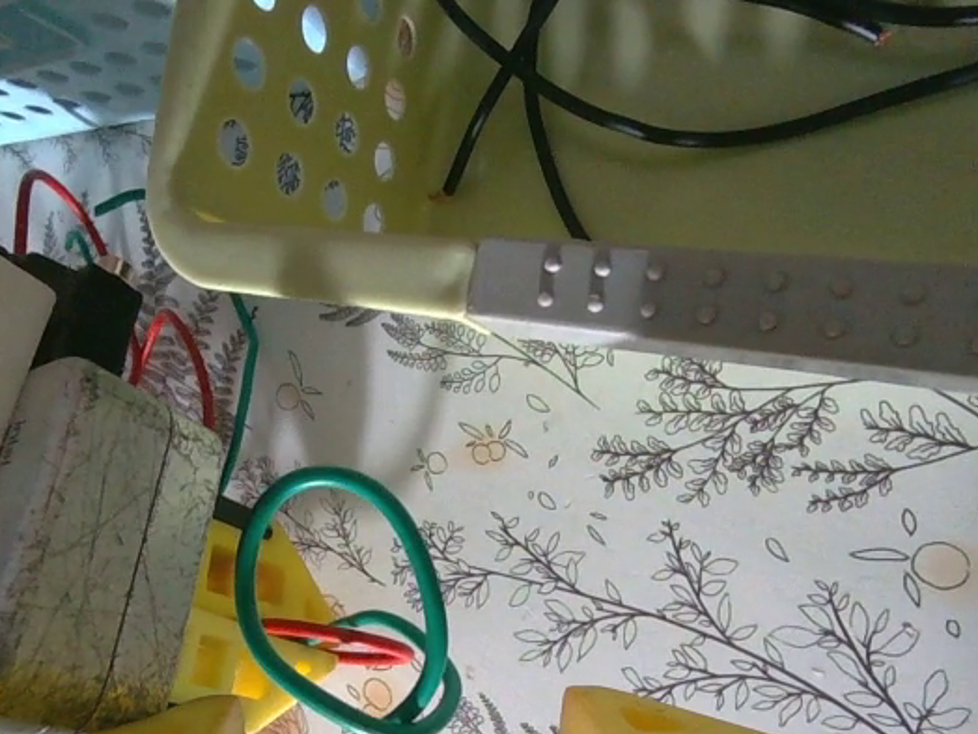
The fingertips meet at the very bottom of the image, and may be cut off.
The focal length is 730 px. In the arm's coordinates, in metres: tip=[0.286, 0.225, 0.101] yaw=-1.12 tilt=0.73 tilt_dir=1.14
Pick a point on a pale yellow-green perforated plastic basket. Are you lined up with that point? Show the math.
Pale yellow-green perforated plastic basket: at (305, 148)
Going straight down, the gripper lands at: (581, 631)
Gap right in the image: about -0.037 m
Gap up in the image: about 0.102 m
Image right, in the arm's axes = (cos(yaw), sin(yaw)) = (cos(-1.12), sin(-1.12)) = (0.436, -0.900)
Image up, in the arm's axes = (-sin(yaw), cos(yaw)) = (0.900, 0.436)
Move = gap right * image right + gap up * image up = -0.037 * (0.436, -0.900) + 0.102 * (0.900, 0.436) = (0.076, 0.078) m
New position = tip + move = (0.286, 0.225) + (0.076, 0.078) = (0.362, 0.303) m
Distance to move = sqrt(0.076^2 + 0.078^2) = 0.109 m
Lined up (within 0.02 m)? 0.109 >= 0.02, so no
